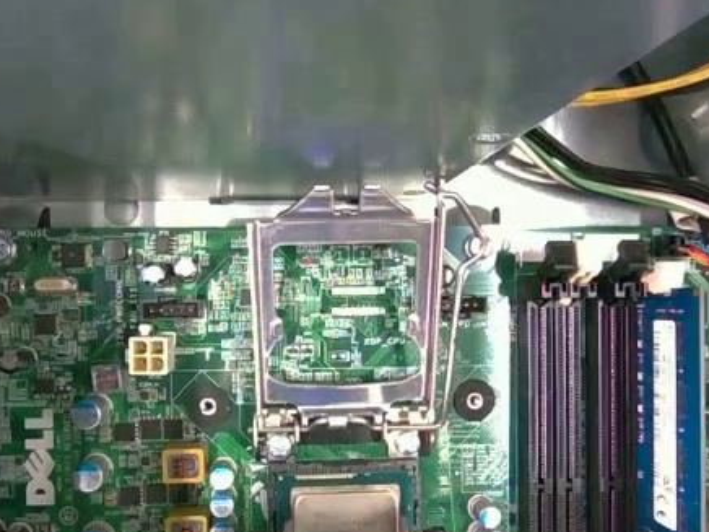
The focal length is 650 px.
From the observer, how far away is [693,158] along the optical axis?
0.680ft

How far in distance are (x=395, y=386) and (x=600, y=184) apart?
0.267 ft

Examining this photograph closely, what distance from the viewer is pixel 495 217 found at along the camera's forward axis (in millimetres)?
196

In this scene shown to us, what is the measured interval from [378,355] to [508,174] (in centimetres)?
6.7

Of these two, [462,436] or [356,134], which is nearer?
[356,134]

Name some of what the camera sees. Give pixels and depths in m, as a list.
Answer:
- green motherboard (101, 392): 0.171 m

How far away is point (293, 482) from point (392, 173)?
0.087 meters

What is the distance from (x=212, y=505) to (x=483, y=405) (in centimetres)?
8.1

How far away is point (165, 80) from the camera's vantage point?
0.273 feet

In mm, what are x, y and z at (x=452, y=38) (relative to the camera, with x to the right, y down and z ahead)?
(11, -25, 73)

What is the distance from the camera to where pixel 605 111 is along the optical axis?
0.669 feet

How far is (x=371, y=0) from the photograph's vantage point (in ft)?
0.206

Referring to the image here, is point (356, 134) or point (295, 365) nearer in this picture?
point (356, 134)

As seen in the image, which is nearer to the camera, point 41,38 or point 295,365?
point 41,38

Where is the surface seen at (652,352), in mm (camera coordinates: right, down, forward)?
(80, 23, 175)

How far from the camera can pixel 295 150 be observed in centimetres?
12.6

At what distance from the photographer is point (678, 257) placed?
180 mm

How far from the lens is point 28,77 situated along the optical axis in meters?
0.080
